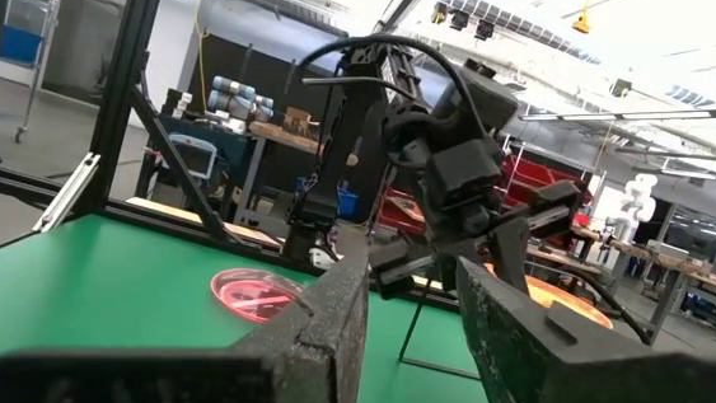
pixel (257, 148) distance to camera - 279 cm
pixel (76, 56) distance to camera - 447 cm
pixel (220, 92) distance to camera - 260 cm
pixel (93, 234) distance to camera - 62 cm
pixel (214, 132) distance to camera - 255 cm
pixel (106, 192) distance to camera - 70 cm
